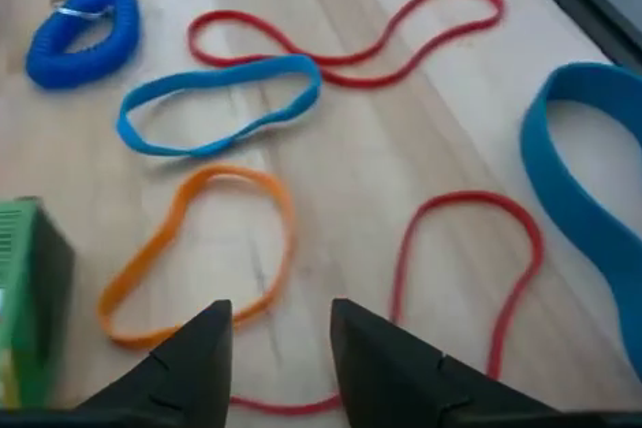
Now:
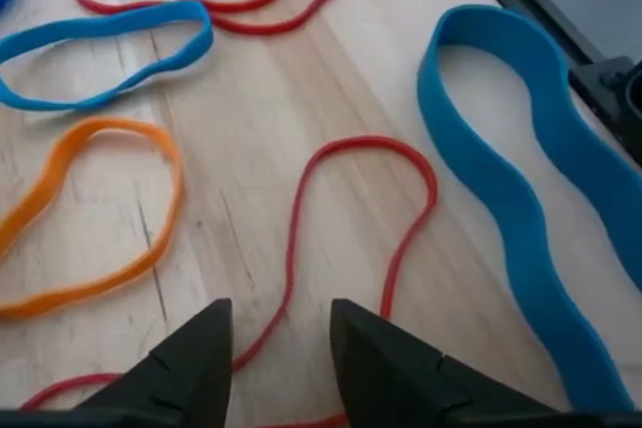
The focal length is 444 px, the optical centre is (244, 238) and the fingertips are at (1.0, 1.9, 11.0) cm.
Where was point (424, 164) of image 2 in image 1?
[528, 220]
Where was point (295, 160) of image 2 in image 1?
[399, 211]
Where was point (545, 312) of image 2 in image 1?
out of view
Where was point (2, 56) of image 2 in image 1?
[130, 105]
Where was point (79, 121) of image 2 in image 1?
[198, 167]
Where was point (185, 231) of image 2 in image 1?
[294, 277]
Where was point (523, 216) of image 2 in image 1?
[636, 275]
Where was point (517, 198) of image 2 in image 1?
[627, 254]
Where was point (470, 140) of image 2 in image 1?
[576, 194]
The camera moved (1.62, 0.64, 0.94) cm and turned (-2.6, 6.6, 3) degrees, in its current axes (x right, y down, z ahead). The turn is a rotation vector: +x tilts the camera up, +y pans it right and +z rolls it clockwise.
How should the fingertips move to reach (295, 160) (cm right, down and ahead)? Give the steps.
Same point in image 1: (399, 211)
Lens distortion: small
Without the rotation = (399, 211) rotated by (2.6, -6.6, -3) degrees = (342, 185)
Disparity in x = 342 - 295 = 47 px
Pixels from centre = 342 - 244 = 98 px
Depth = (focal length × move right - pixels from centre × move ahead) / disparity = (444 × 1.62 - 98 × 0.94) / 47 = (719.28 - 92.12) / 47 = 627.16 / 47 = 13.3 cm
Right of the camera = (x - centre x) × depth / focal length = (295 - 244) × 13.3 / 444 = 1.5 cm
Down from the camera = (y - centre y) × depth / focal length = (160 - 238) × 13.3 / 444 = -2.3 cm
From the fingertips = (right, down, depth) - fingertips = (1.5, -2.3, 13.3) - (1.0, 1.9, 11.0) = (0.5, -4.2, 2.3) cm
Between the fingers? no
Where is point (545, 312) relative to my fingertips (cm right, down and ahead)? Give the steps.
Same point in image 1: out of view, so can't triangulate
Depth by eye ≈ 10.8 cm
Right of the camera = (x - centre x) × depth / focal length = (545 - 244) × 10.8 / 444 = 7.3 cm
Down from the camera = (y - centre y) × depth / focal length = (312 - 238) × 10.8 / 444 = 1.8 cm
From the fingertips = (right, down, depth) - fingertips = (7.3, 1.8, 10.8) - (1.0, 1.9, 11.0) = (6.3, -0.1, -0.2) cm
Between the fingers? no
